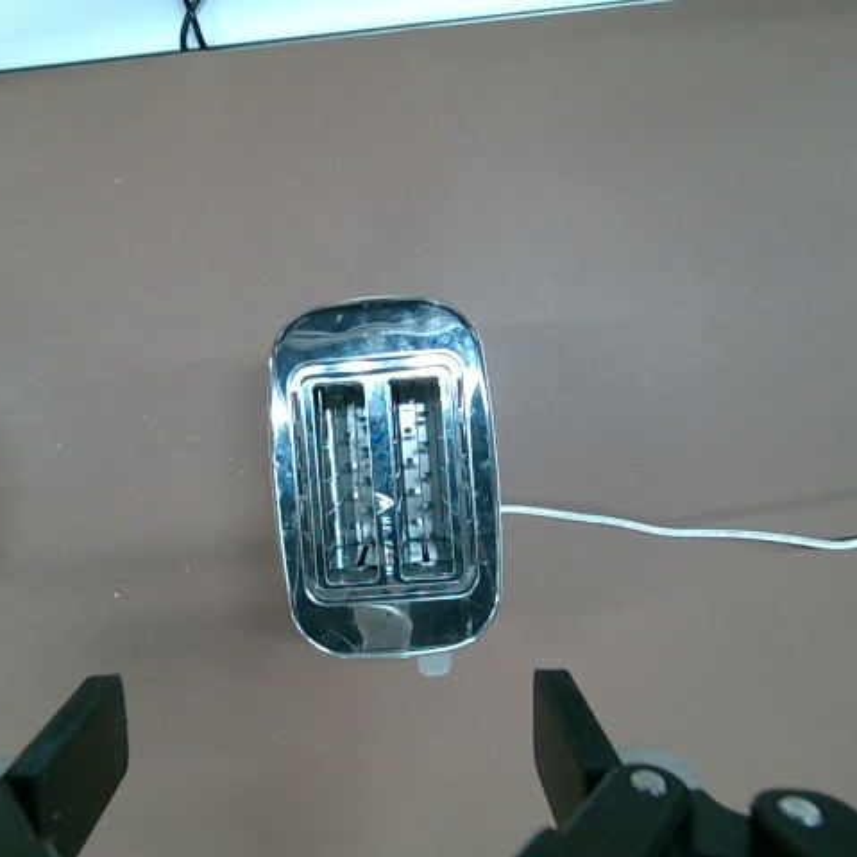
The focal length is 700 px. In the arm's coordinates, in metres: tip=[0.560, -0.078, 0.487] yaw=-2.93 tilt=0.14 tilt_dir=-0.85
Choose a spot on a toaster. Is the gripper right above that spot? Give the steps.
Toaster: pixel (387, 480)
Where the gripper would land: (388, 521)
Offset right in the picture ≈ 0.000 m
Offset up in the picture ≈ 0.029 m
Picture right, in the arm's axes = (cos(yaw), sin(yaw)) = (cos(-2.93), sin(-2.93)) = (-0.978, -0.210)
Picture up, in the arm's axes = (-sin(yaw), cos(yaw)) = (0.210, -0.978)
Move = offset right * picture right + offset up * picture up = 0.000 * (-0.978, -0.210) + 0.029 * (0.210, -0.978) = (0.006, -0.028) m
New position = tip + move = (0.560, -0.078) + (0.006, -0.028) = (0.566, -0.106) m
Length of the move = sqrt(0.006^2 + (-0.028)^2) = 0.029 m
Lined up (within 0.02 m)? 0.029 >= 0.02, so no
